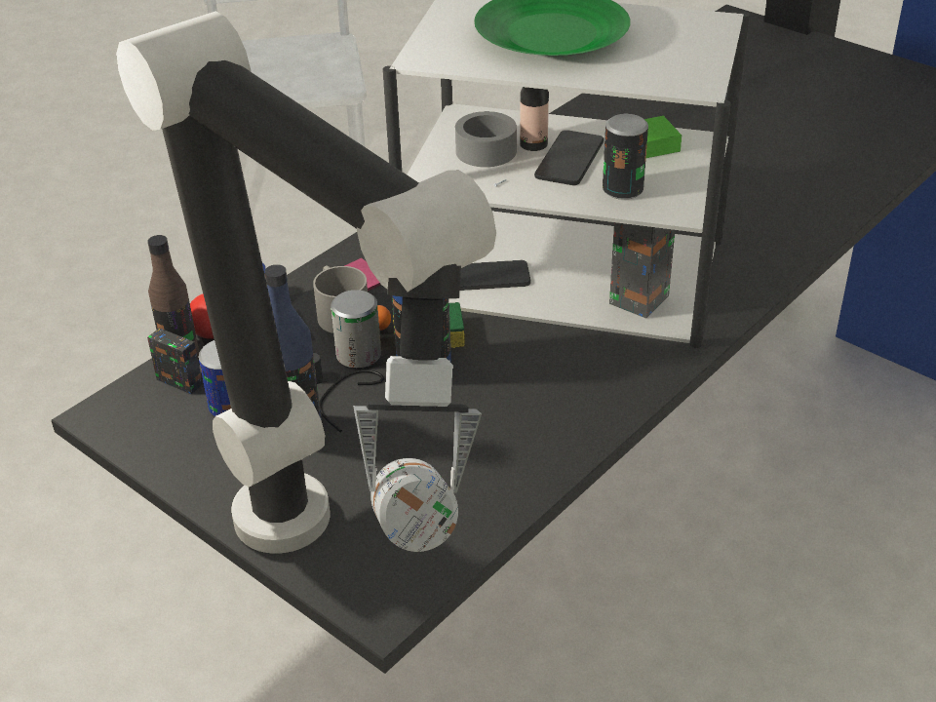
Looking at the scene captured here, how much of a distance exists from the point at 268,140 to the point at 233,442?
46.2cm

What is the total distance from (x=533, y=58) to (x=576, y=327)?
1.508 feet

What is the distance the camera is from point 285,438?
1699mm

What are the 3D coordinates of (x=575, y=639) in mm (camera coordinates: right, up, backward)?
(224, -599, -2694)

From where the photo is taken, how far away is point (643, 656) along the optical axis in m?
2.656

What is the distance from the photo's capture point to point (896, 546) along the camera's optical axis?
2.875 metres

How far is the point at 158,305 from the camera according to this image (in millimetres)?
2038

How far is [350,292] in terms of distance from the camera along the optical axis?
82.00 inches

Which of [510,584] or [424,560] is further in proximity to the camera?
[510,584]

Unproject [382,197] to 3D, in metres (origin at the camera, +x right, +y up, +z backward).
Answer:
(-0.091, 0.163, -1.379)

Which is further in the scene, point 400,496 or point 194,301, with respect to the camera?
point 194,301

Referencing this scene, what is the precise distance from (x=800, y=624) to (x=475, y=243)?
1642 mm

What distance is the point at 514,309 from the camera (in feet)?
7.245

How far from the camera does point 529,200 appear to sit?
2071 millimetres

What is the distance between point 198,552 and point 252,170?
1.651 meters

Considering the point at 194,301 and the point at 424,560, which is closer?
the point at 424,560

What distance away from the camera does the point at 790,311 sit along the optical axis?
354.6 cm
